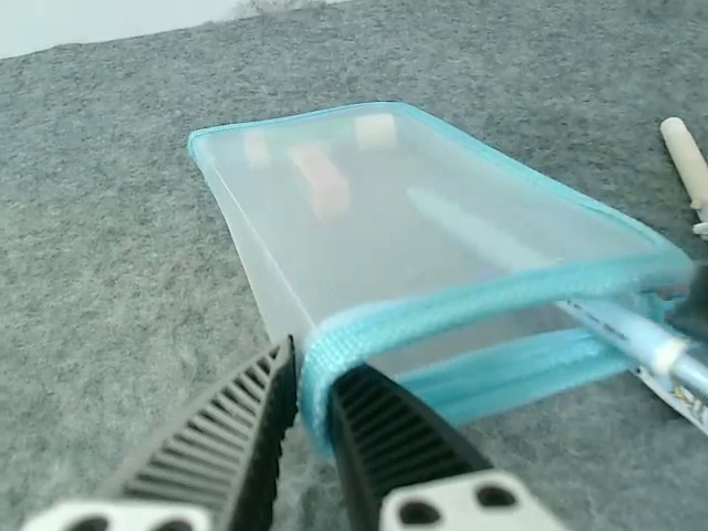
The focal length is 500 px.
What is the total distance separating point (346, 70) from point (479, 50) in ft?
0.325

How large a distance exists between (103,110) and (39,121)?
42mm

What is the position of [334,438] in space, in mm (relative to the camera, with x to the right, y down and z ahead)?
(-4, 37, 108)

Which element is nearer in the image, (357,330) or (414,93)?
(357,330)

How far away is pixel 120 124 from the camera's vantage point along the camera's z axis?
32.9 centimetres

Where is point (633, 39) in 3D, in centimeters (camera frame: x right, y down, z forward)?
(20.8, -16.8, 36.8)

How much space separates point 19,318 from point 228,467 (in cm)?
20.4

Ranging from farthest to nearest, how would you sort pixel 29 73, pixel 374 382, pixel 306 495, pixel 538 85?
1. pixel 29 73
2. pixel 538 85
3. pixel 306 495
4. pixel 374 382

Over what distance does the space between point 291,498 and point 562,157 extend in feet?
0.761

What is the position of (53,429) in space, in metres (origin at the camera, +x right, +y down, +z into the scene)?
(-0.120, 0.065, 0.201)

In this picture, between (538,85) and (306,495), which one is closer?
(306,495)

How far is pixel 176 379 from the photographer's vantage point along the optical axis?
0.212 m

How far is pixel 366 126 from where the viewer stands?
278mm

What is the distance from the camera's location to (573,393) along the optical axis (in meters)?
0.200

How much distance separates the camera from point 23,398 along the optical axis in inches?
8.25

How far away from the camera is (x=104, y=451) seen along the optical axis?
195 mm

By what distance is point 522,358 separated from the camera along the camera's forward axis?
0.482 feet

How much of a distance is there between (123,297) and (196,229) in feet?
0.167

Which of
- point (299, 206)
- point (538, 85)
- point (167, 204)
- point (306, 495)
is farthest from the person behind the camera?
point (538, 85)

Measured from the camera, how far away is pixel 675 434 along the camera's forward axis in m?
0.188

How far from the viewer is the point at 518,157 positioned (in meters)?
0.291

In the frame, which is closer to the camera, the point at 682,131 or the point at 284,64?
the point at 682,131

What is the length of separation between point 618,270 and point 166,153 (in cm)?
26.6
